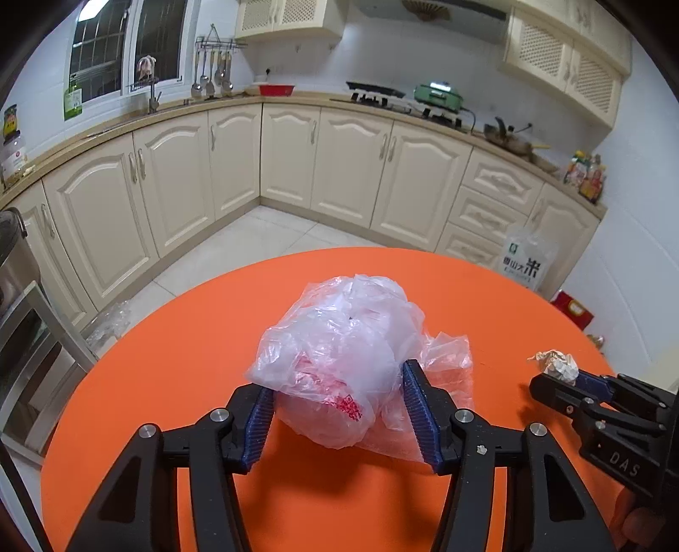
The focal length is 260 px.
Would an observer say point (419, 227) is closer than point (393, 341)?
No

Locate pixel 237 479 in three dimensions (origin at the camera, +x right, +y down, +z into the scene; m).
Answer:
(-0.052, 0.091, 0.105)

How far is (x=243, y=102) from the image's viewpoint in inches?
43.06

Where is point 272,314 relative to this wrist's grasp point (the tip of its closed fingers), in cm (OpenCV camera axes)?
(-4.8, -2.2, 5.5)

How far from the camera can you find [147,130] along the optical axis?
703 mm

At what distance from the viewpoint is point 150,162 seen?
79.7 cm

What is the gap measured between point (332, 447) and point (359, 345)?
5.3 centimetres

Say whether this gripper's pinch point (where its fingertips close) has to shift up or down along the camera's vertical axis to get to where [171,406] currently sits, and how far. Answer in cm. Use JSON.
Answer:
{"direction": "down", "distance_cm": 2.8}

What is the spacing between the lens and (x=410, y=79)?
122.7cm

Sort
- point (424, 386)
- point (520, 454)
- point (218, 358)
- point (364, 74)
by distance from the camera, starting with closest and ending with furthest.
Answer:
1. point (520, 454)
2. point (424, 386)
3. point (218, 358)
4. point (364, 74)

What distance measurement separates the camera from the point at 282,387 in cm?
9.8

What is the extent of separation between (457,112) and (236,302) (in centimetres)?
141.0

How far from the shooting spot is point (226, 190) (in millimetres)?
1339

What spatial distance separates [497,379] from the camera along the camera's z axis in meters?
0.170

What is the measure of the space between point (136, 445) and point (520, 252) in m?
1.439

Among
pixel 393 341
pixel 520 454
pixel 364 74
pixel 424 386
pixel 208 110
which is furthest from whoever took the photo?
pixel 364 74

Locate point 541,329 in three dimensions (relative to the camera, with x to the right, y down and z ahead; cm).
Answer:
(20.4, 3.3, 21.9)

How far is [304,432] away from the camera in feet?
0.366

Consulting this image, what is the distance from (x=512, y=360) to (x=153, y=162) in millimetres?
1269

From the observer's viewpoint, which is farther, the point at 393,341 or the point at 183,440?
the point at 393,341

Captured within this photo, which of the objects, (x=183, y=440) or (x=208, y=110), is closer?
(x=183, y=440)

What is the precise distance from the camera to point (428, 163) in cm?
114.0

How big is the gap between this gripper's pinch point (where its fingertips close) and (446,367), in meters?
0.057

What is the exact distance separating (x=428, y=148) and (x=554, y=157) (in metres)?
0.893

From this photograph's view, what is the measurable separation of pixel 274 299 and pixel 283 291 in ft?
0.036

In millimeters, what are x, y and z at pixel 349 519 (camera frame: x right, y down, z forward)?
(4, 109, 98)

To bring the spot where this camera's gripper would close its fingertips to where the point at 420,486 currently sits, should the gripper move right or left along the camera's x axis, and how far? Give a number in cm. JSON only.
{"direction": "right", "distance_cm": 4.2}
